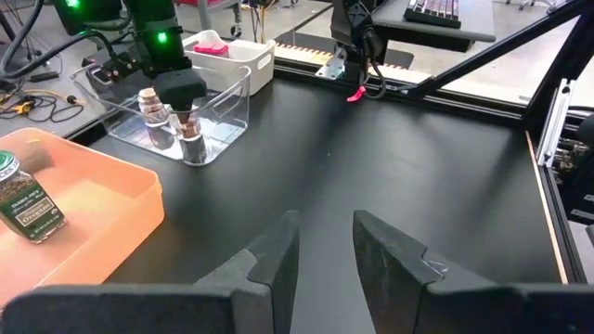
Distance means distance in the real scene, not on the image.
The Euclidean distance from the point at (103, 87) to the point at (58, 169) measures 6.3 inches.
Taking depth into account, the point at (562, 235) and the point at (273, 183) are 15.7 inches apart.
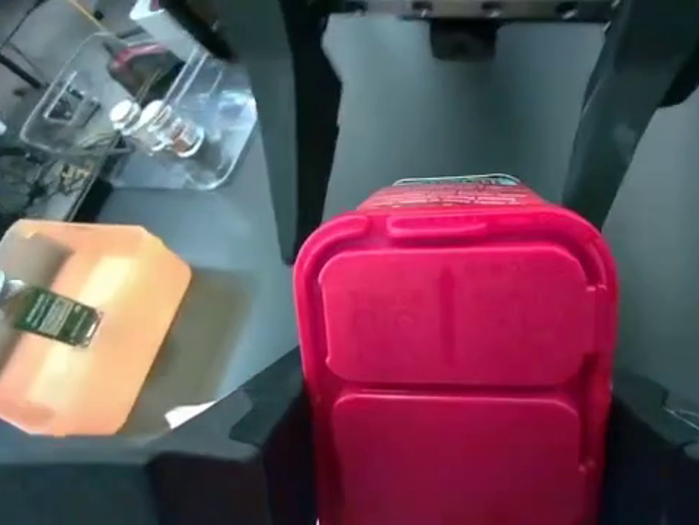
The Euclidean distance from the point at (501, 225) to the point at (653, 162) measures 12.5 inches.
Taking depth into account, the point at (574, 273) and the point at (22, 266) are 26.3 inches apart.
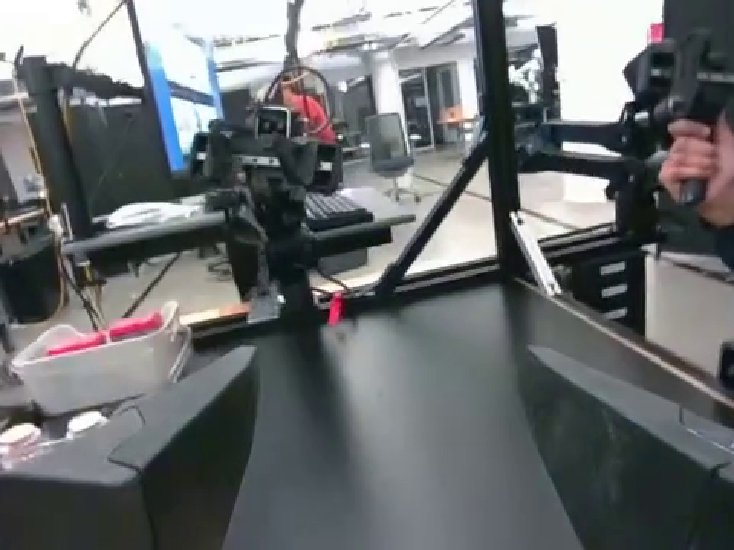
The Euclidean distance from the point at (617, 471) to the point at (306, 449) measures 17.2 inches.
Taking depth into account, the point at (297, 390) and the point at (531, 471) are 11.3 inches apart.
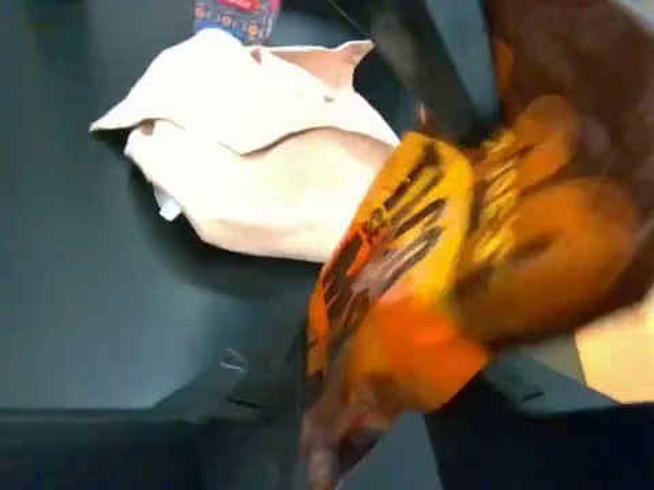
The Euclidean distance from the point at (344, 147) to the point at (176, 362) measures 5.7 inches.
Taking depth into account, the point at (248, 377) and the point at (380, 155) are 7.9 inches apart.
